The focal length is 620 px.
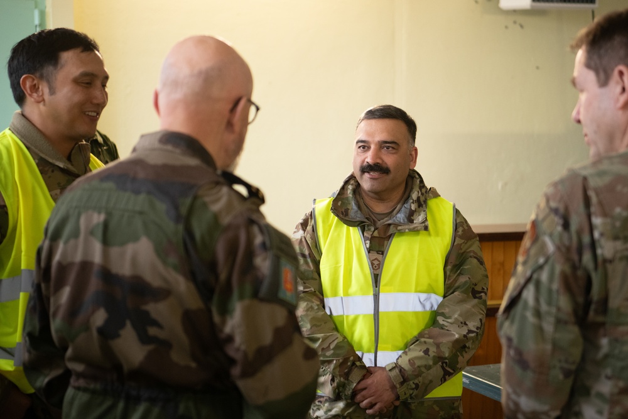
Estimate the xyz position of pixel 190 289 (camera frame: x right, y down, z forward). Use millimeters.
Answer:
(-224, 146, 1137)

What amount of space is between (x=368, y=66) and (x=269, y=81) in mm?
610

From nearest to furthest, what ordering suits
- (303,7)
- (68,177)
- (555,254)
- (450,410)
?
(555,254)
(68,177)
(450,410)
(303,7)

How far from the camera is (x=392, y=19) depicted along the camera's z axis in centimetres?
368

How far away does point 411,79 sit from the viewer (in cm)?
375

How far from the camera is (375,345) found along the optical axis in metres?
2.15

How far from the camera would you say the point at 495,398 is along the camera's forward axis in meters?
2.12

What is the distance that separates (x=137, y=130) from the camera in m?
3.19

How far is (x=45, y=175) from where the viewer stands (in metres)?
1.78

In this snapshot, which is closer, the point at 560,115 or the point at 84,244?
the point at 84,244

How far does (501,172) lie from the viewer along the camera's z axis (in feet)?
13.2

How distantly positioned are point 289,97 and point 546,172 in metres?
1.82

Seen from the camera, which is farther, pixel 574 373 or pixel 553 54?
pixel 553 54

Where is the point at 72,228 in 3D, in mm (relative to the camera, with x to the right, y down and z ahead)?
(-465, 36, 1204)

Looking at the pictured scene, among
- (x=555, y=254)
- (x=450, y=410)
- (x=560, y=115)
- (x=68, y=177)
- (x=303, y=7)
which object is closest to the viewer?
(x=555, y=254)

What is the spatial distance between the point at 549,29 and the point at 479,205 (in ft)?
4.04

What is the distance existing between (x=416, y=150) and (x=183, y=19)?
1.53 metres

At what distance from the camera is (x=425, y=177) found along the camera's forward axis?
3830 millimetres

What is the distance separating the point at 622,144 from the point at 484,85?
9.37ft

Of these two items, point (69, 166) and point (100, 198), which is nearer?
point (100, 198)

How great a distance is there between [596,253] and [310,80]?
262 cm

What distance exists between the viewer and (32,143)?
5.83ft

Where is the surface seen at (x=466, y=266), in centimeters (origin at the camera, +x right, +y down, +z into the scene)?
(54, 20, 220)
